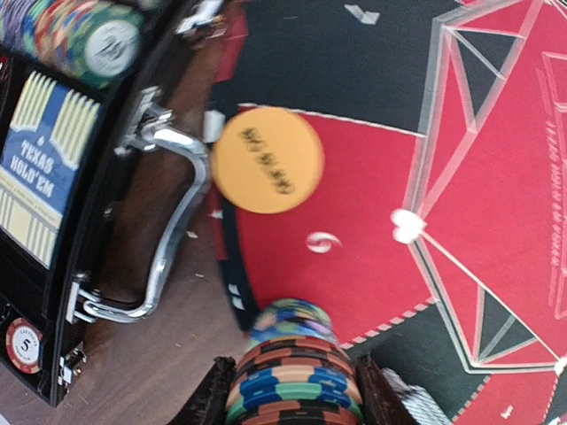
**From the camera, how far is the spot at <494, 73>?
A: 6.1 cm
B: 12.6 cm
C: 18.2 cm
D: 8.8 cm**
B

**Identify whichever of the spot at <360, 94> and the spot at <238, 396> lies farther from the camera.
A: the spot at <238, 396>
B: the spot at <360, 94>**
B

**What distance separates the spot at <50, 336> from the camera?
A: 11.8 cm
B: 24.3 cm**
A

